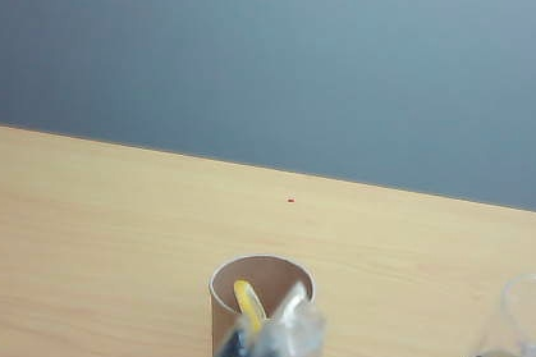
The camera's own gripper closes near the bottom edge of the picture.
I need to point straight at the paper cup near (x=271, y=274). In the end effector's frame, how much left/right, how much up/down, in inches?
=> Left by 0.8 in; down by 9.3 in.
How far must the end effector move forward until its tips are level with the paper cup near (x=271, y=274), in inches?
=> Approximately 10.5 in.
